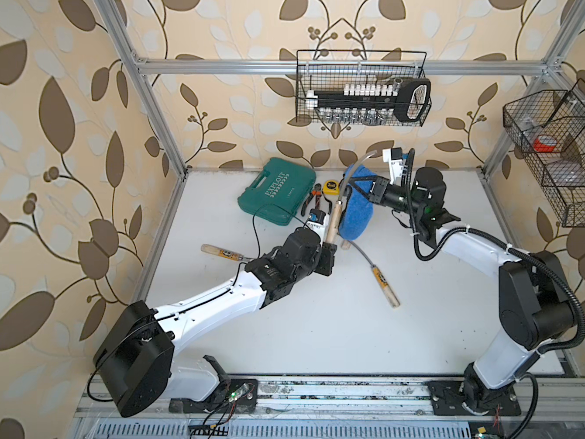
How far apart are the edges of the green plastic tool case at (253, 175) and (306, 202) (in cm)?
22.4
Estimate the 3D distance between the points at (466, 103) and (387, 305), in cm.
69.2
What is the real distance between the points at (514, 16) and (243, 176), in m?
0.96
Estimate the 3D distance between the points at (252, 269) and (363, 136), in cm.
71.5
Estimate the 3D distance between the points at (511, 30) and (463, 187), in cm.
51.9
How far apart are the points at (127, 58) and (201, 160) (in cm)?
42.7
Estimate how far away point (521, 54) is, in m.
0.92
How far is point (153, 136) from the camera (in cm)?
110.0
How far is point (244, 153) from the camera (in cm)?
120.9
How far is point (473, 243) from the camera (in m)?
0.59
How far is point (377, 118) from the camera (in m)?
0.90
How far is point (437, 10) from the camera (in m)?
0.83
